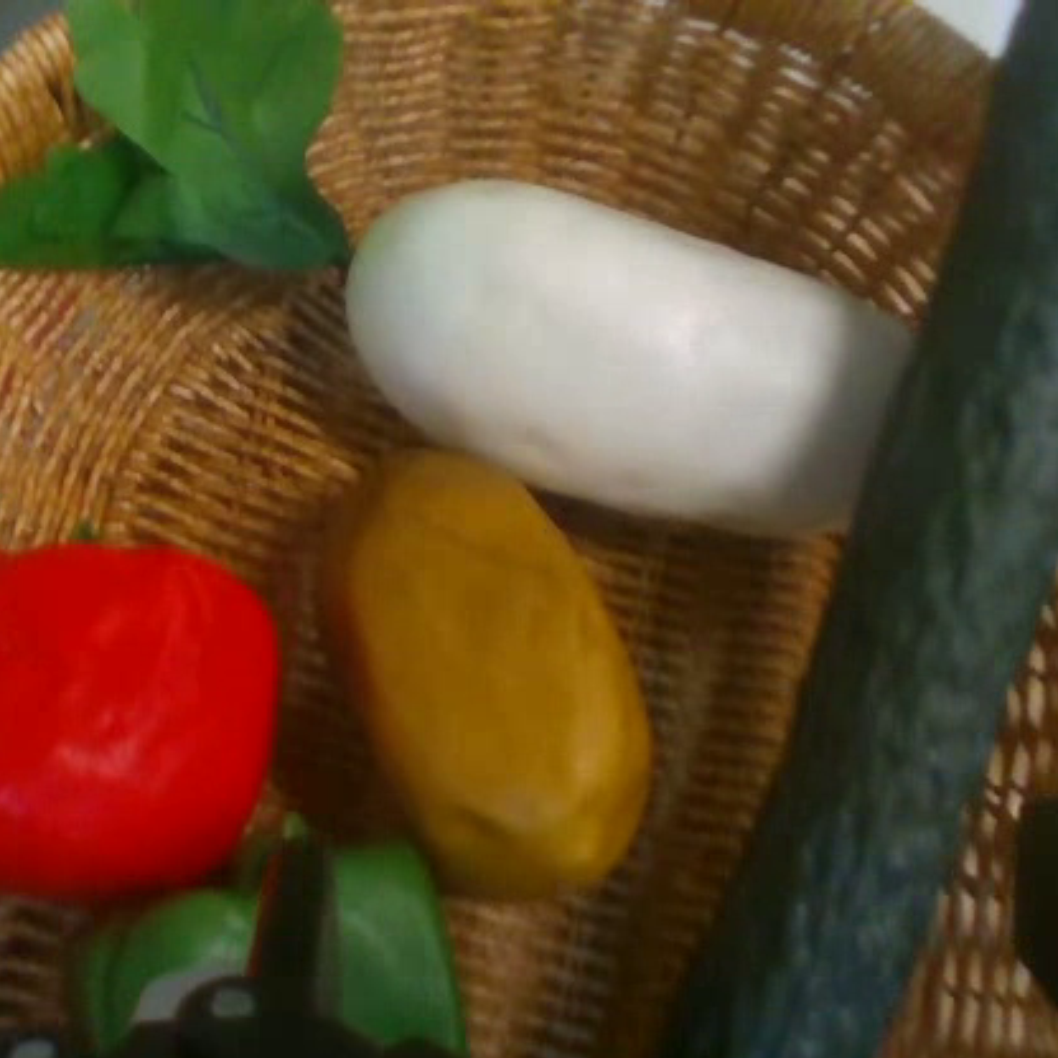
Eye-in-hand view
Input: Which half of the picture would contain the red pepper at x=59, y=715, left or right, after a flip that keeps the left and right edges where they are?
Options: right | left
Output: left
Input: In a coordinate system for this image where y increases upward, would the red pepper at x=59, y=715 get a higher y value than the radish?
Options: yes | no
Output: no
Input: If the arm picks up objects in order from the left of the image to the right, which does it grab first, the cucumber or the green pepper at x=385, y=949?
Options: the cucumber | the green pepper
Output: the green pepper
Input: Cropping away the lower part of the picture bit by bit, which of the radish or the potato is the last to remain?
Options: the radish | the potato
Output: the radish
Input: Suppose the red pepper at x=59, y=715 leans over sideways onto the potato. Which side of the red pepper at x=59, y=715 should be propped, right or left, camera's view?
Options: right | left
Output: right
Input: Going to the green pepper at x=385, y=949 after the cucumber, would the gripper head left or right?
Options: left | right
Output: left
